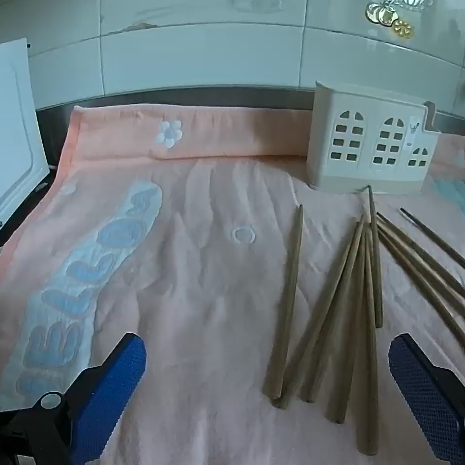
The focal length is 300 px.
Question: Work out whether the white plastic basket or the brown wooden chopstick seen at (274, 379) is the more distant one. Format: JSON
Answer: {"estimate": "white plastic basket"}

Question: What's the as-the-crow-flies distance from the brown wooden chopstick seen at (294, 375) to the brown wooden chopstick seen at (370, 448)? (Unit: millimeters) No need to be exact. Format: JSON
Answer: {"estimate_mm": 77}

